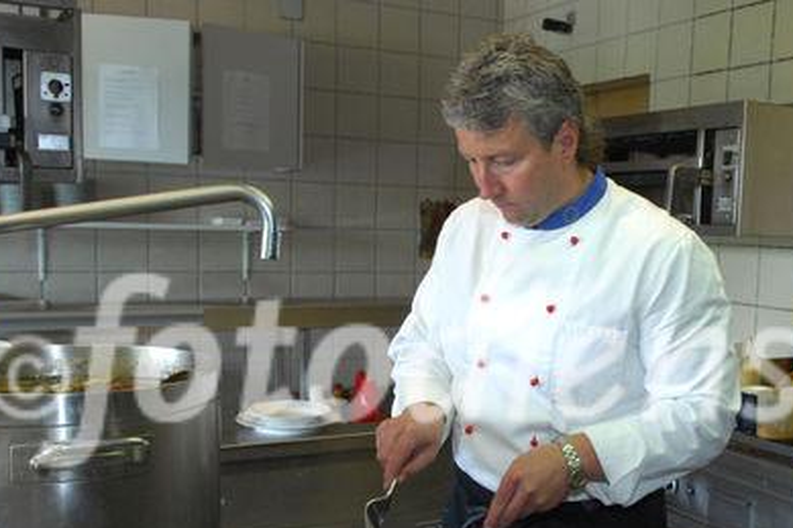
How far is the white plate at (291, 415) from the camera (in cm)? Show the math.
Endpoints: (239, 414), (333, 414)
Actual size: about 29.1 cm
Size in pixels = 333 - 239 = 94 px
Focal length: about 920 px
Distance = focal length * actual size / size in pixels = 920 * 29.1 / 94 = 284.8 cm
